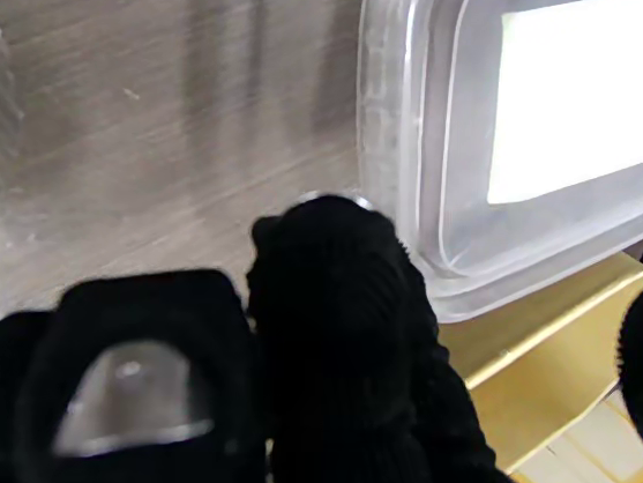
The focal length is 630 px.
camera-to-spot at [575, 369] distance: 0.306 metres
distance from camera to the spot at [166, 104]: 0.150 metres
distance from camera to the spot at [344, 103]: 0.182 metres
